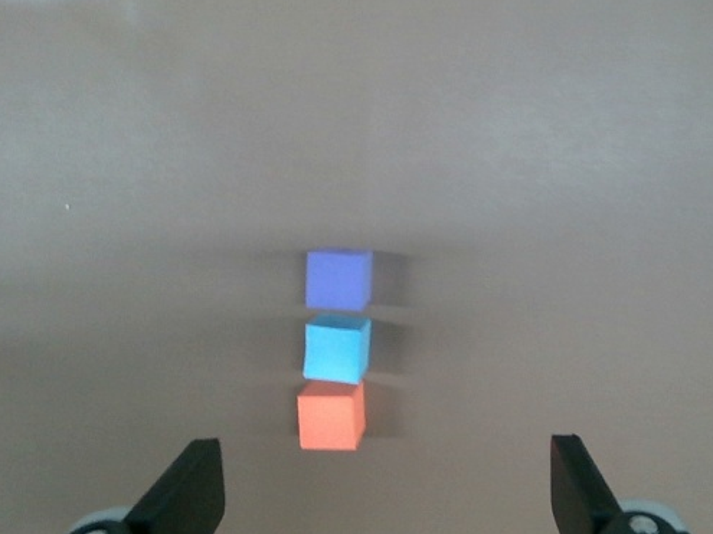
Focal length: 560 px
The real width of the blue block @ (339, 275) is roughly 68 mm.
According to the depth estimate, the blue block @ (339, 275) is 600 mm from the camera.
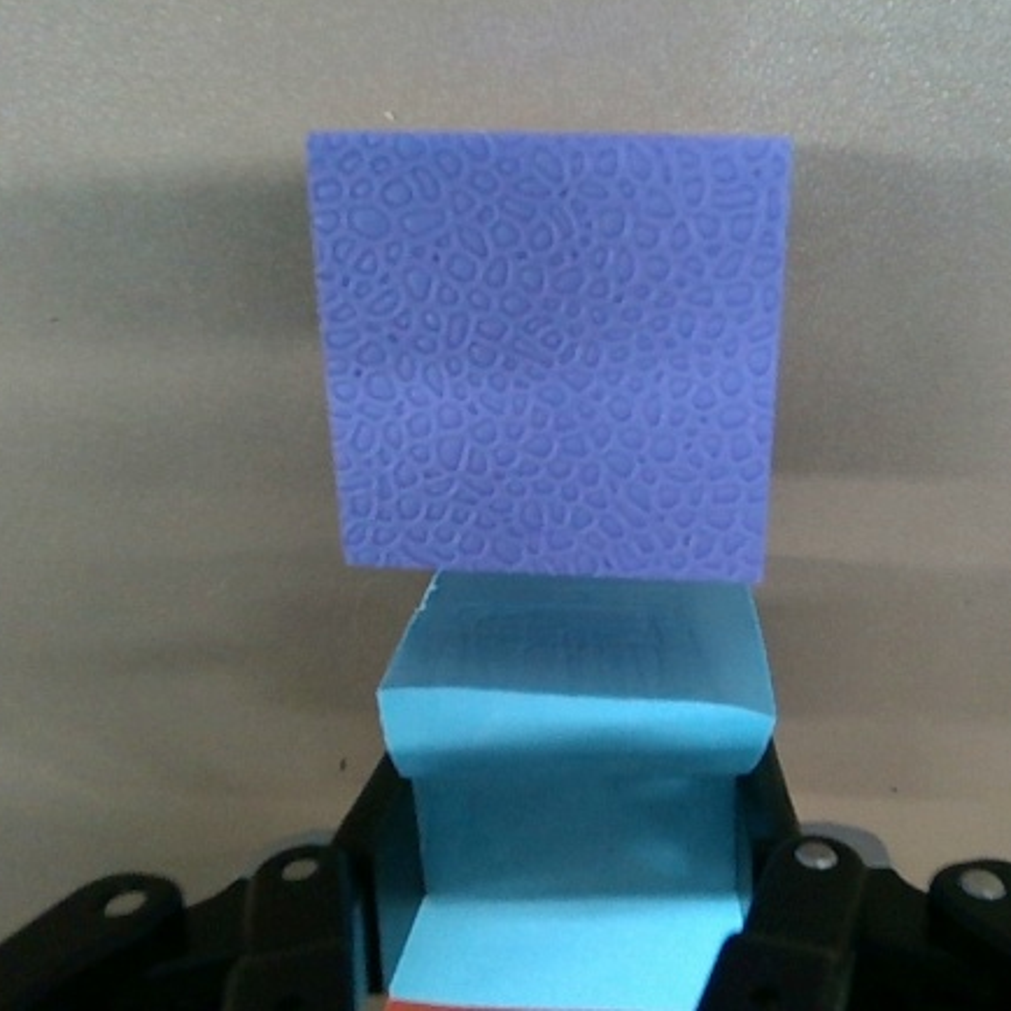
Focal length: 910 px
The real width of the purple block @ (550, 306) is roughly 61 mm.
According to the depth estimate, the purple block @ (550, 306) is 118 mm from the camera.
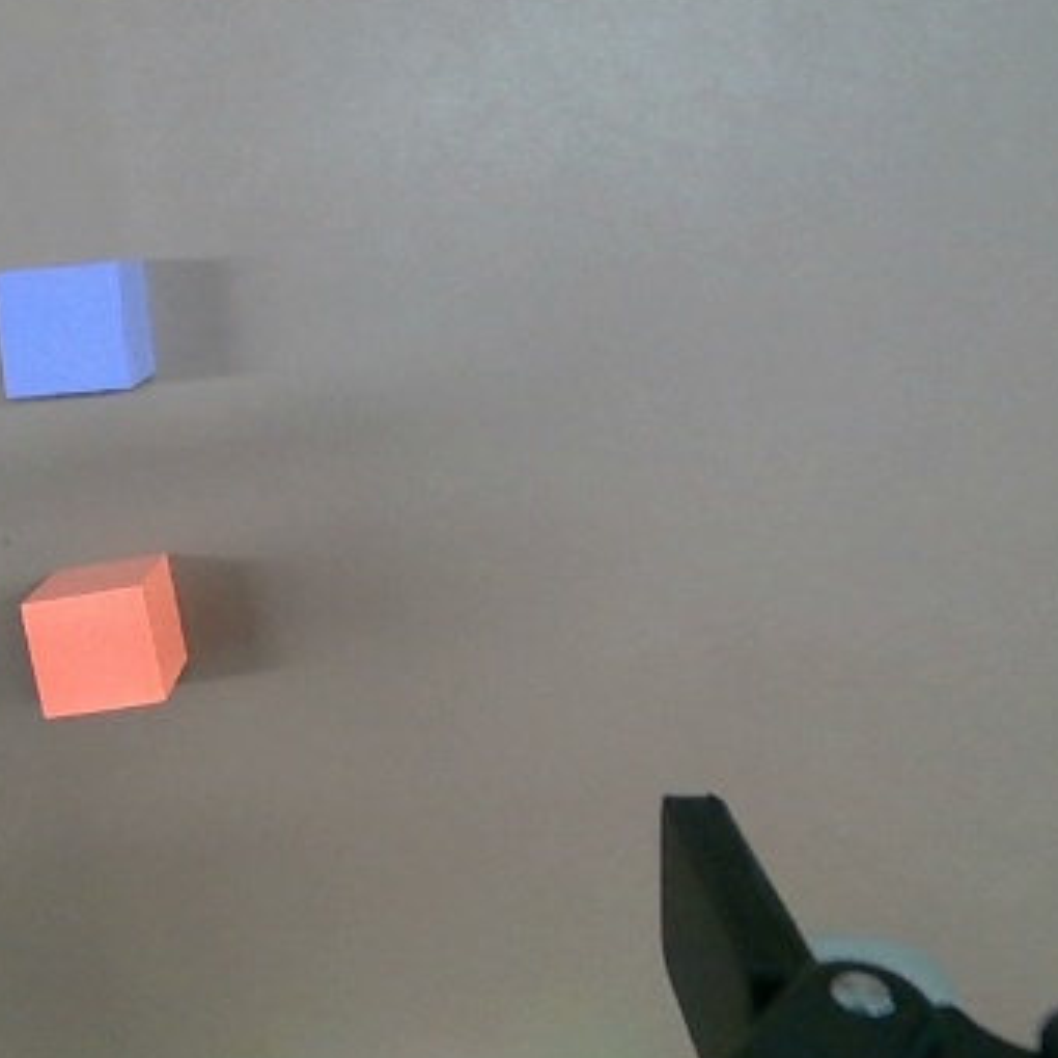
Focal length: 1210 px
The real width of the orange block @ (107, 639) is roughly 75 mm.
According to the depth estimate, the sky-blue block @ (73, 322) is 571 mm from the camera.
